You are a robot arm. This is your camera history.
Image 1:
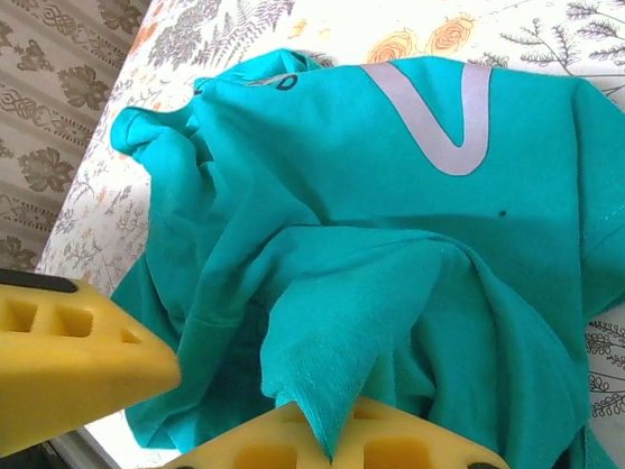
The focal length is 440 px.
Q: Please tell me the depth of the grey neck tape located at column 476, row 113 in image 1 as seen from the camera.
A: 173 mm.
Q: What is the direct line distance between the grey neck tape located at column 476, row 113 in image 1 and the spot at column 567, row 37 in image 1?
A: 73 mm.
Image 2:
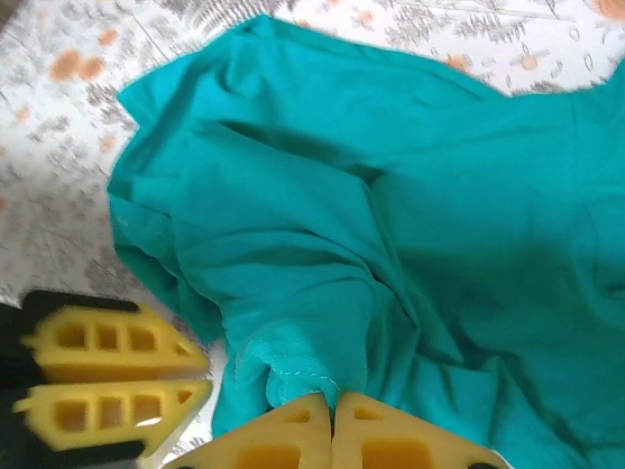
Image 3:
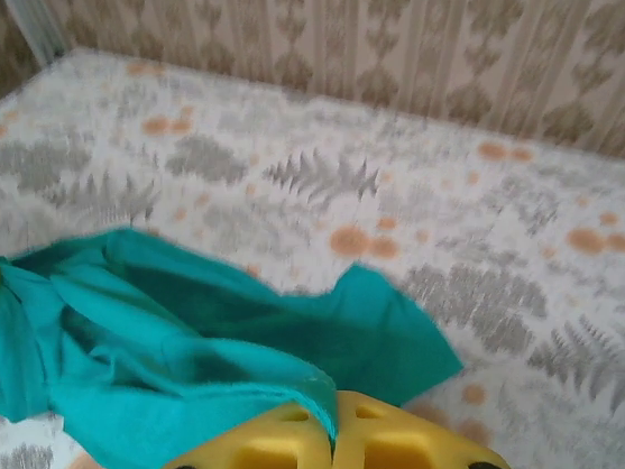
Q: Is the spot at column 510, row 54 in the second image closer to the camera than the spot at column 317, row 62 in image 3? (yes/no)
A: Yes.
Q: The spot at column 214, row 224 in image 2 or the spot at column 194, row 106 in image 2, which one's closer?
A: The spot at column 214, row 224 in image 2.
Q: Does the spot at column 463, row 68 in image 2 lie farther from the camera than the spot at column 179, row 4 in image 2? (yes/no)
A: No.
